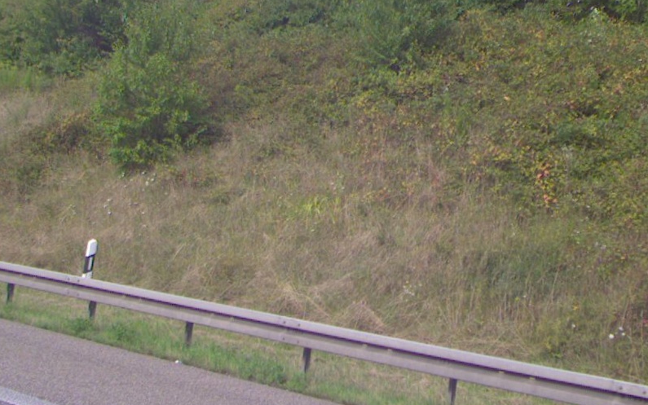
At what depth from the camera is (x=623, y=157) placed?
1626 cm

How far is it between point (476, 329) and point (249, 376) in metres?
4.61

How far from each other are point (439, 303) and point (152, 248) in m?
6.87

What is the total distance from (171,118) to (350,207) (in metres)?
7.13

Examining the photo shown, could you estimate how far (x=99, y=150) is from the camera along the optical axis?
24.1 metres

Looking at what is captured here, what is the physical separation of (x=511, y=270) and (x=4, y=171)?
15799 millimetres

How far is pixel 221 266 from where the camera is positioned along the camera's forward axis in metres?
15.7

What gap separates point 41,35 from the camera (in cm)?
3535

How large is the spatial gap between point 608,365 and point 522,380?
3.85 meters

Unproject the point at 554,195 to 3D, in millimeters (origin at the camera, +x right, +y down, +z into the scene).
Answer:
(4690, -118, 16226)

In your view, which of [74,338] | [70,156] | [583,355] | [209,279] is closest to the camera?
[74,338]

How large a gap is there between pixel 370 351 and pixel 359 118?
1335 cm

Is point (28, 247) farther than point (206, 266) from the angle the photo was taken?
Yes

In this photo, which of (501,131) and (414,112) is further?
(414,112)

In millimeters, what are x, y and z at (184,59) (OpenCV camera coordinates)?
(-3895, -3809, 23039)

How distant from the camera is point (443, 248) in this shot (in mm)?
15010

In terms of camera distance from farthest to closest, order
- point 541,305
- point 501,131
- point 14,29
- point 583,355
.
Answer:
point 14,29, point 501,131, point 541,305, point 583,355

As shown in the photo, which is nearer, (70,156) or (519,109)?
(519,109)

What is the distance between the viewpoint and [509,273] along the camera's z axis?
12.3 metres

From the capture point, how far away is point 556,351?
11729mm

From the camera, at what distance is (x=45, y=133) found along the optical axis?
2504cm

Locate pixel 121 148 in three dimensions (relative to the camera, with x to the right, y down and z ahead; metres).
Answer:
(-6.01, -1.52, 24.28)

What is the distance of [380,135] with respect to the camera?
760 inches
